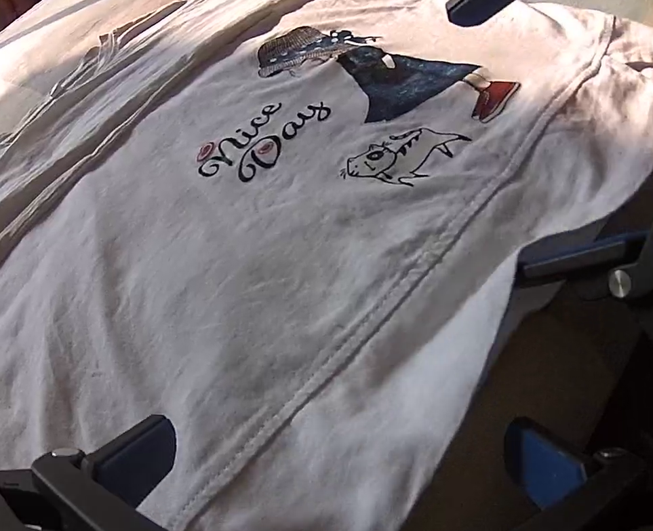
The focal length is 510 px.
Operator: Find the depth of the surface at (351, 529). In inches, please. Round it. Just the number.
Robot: 5
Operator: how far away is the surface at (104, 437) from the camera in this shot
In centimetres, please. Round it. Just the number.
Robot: 18
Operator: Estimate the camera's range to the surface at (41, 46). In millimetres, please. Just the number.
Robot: 656
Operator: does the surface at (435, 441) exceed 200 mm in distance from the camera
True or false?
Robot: false
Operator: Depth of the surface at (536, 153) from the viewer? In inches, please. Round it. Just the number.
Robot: 8
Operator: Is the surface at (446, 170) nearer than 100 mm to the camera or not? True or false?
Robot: false
